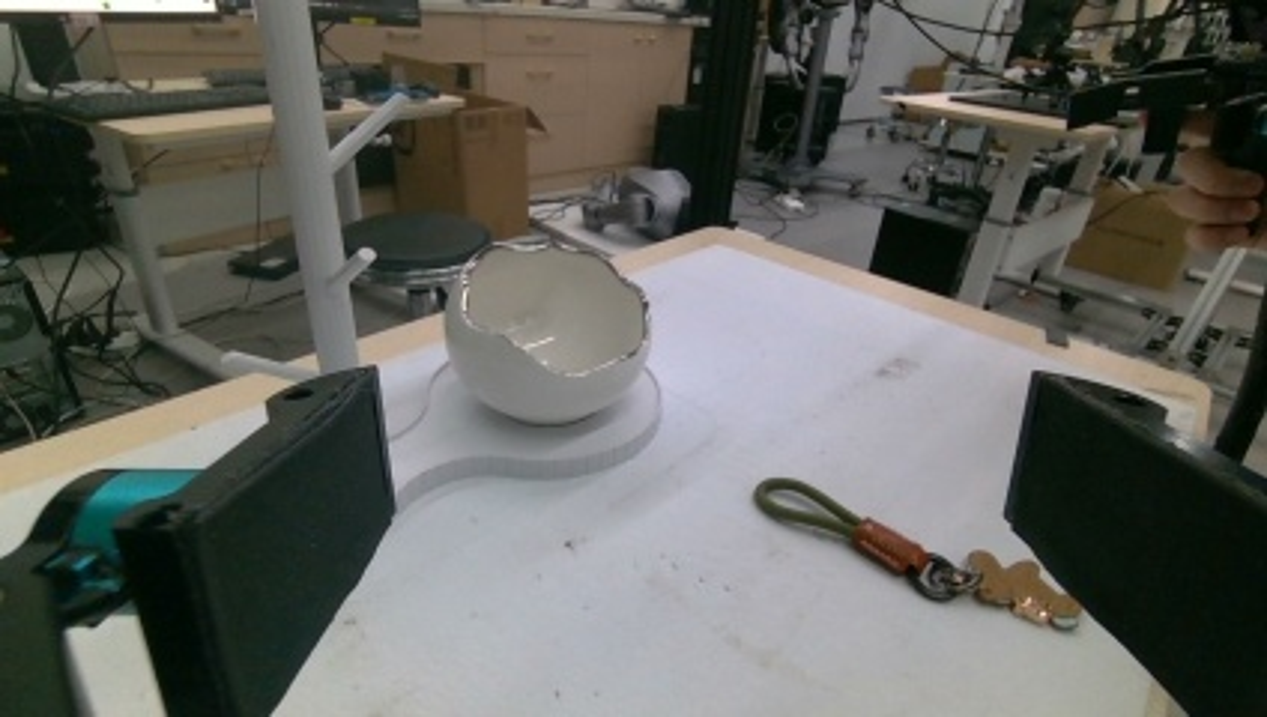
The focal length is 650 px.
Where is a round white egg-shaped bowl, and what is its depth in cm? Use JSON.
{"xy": [548, 318], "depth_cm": 47.4}
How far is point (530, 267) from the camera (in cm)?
44.9
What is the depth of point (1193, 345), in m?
2.142
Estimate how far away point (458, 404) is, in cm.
44.8
